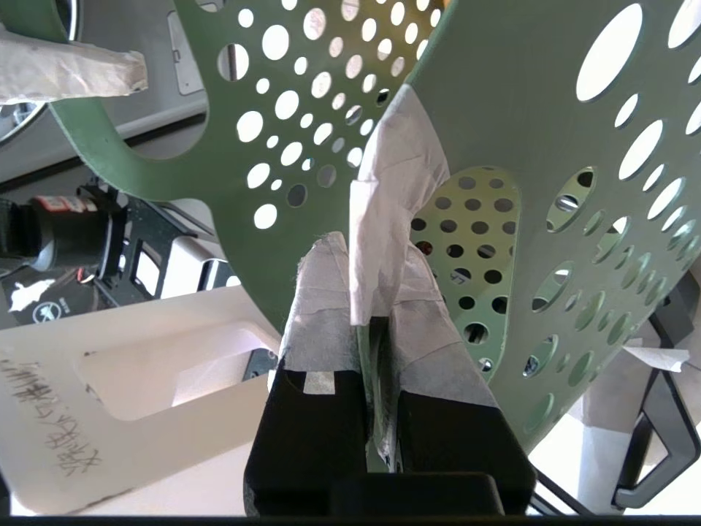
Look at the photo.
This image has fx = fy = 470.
### What is the depth value of the spot at pixel (x=58, y=204)? Reply in plain English.
Roughly 54.7 cm.

### Find the depth of the spot at pixel (x=618, y=410). Reply in plain English.
47.1 cm.

### How much distance separates the camera from the spot at pixel (x=174, y=141)? Reply in plain English.
About 99.4 cm from the camera.

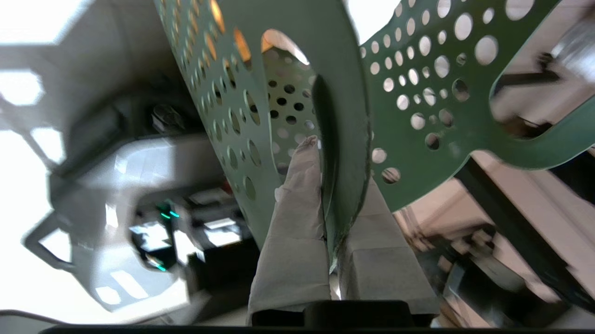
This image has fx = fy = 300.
### What is the depth value of the spot at pixel (x=495, y=296)? Reply in plain English.
Roughly 41.5 cm.

### Find the depth of the spot at pixel (x=108, y=17). Reply in plain English.
47.6 cm.

### How much distance separates the camera from the spot at pixel (x=30, y=55)? Reply in plain English.
About 47.4 cm from the camera.

